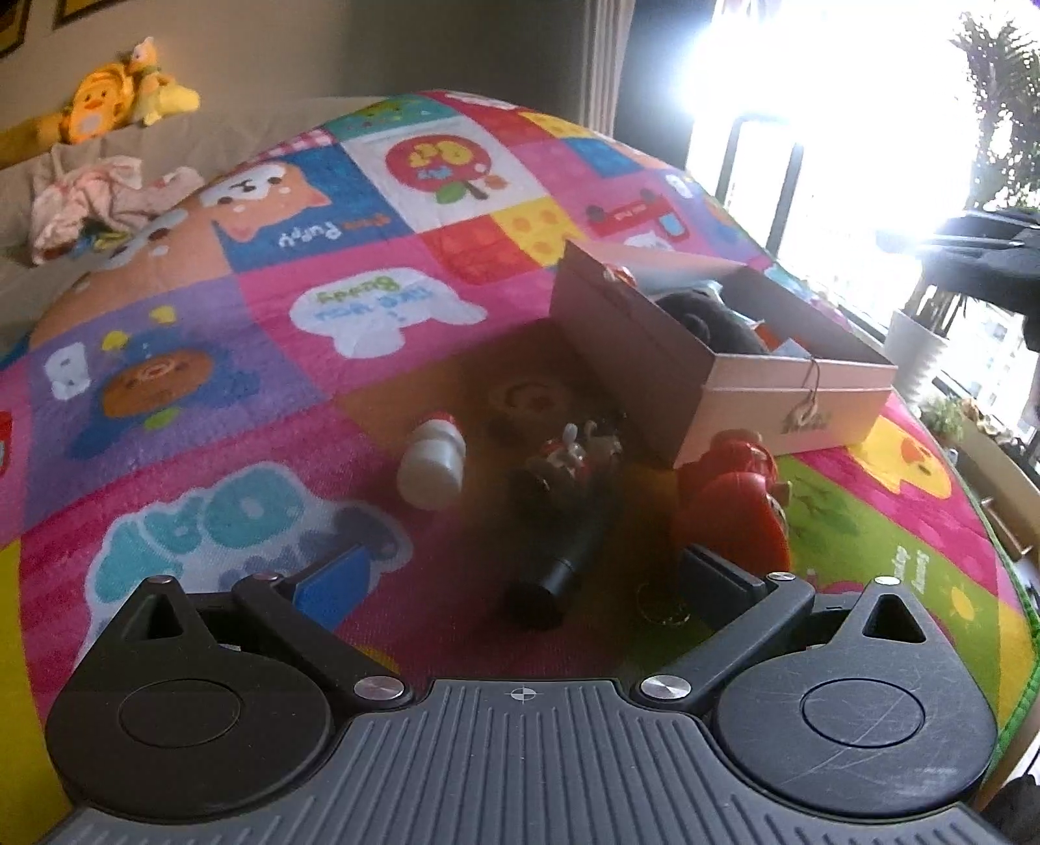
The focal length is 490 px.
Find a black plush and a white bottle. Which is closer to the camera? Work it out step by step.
Black plush: pixel (708, 319), depth: about 26.0 cm
White bottle: pixel (431, 465), depth: about 19.1 cm
Comparison: 19.1 < 26.0
Closer: white bottle
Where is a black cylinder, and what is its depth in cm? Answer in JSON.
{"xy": [562, 565], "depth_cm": 16.8}
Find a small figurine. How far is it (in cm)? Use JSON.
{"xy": [572, 455], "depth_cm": 20.1}
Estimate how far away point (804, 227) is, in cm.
242.2
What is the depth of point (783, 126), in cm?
229.4
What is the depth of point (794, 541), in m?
0.217
